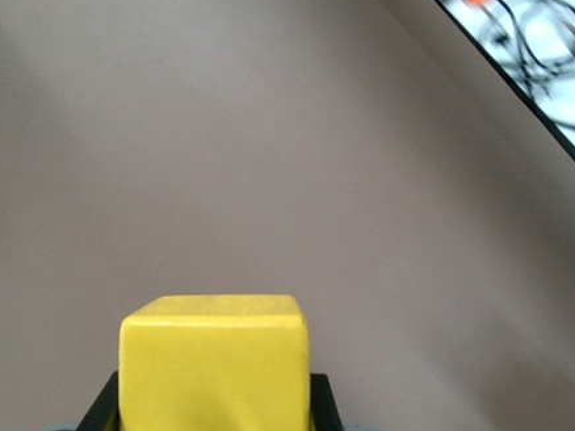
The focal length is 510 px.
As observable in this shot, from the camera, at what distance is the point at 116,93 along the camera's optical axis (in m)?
0.553

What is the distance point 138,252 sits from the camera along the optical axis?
564mm

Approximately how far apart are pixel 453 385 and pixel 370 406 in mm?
97

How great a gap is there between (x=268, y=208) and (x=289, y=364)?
43.4 centimetres

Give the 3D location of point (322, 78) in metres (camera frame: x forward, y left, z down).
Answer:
(0.561, -0.037, -0.151)

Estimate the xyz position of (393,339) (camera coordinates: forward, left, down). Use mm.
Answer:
(581, -118, 140)

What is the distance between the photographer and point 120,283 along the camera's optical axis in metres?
0.565

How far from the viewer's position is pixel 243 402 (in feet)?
0.440

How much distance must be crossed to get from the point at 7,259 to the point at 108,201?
0.443 feet

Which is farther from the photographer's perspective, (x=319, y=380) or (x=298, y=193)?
(x=298, y=193)

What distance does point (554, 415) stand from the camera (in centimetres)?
59.2

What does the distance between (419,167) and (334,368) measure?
0.245 metres

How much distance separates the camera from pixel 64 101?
0.551 m

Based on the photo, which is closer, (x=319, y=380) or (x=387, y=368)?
(x=319, y=380)

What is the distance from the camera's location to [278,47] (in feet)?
1.829

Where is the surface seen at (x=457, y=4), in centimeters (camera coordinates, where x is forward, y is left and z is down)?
(53.0, -17.4, -21.6)

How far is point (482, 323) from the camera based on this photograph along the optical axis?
583mm

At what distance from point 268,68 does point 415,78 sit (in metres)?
0.162

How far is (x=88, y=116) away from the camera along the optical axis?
553 mm

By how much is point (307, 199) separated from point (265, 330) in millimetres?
436
